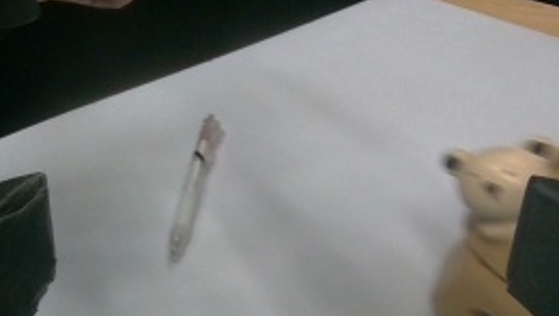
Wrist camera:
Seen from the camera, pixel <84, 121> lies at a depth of 41.0 cm.
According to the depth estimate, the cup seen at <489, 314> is 18.8 cm from the camera.
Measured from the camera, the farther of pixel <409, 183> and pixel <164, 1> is pixel <164, 1>.
